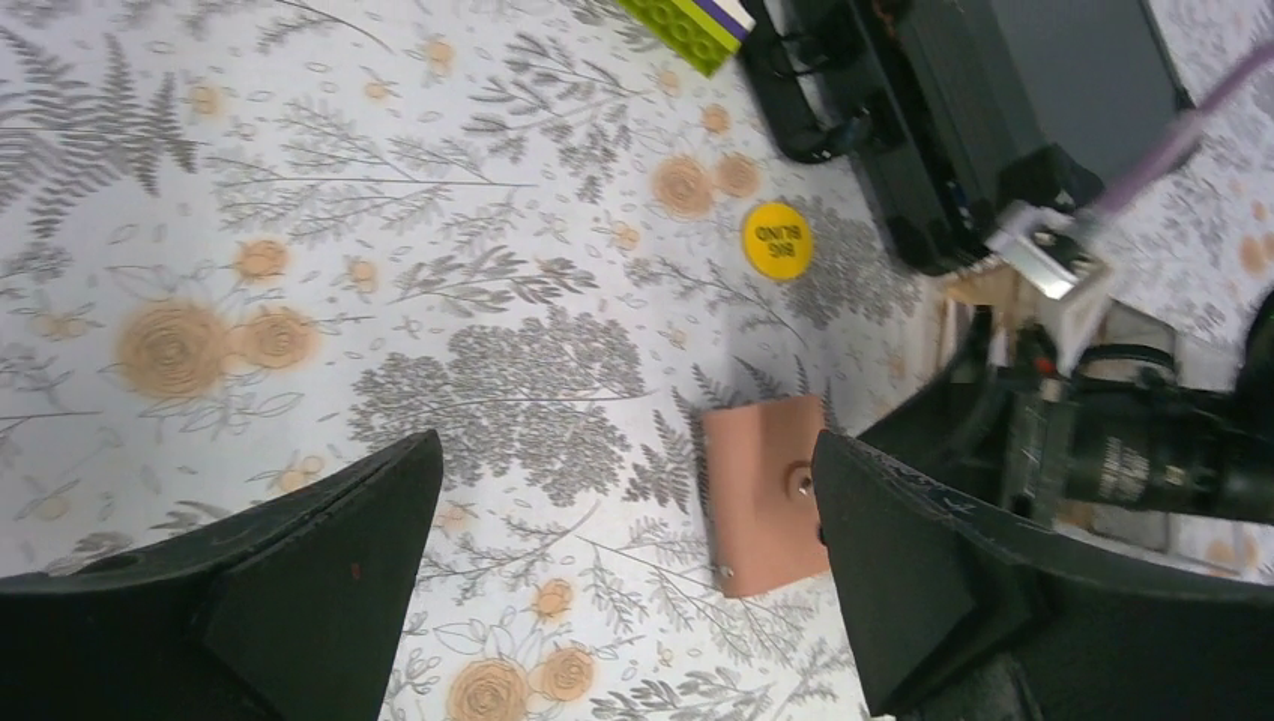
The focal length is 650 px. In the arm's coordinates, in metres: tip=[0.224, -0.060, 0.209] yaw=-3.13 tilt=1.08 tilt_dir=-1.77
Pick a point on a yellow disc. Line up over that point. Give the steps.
Yellow disc: at (775, 229)
Spot straight below the gripper: (494, 465)
Offset right in the image ≈ 0.170 m
Offset up in the image ≈ 0.150 m
Image right, in the arm's axes = (cos(yaw), sin(yaw)) = (cos(-3.13), sin(-3.13)) = (-1.000, -0.012)
Image up, in the arm's axes = (-sin(yaw), cos(yaw)) = (0.012, -1.000)
Move = offset right × image right + offset up × image up = 0.170 × (-1.000, -0.012) + 0.150 × (0.012, -1.000) = (-0.168, -0.152) m
Goal = tip + move = (0.224, -0.060) + (-0.168, -0.152) = (0.056, -0.212) m
Distance to move = √((-0.168)² + (-0.152)²) = 0.227 m
Already lined up (within 0.02 m)? 0.227 ≥ 0.02, so no
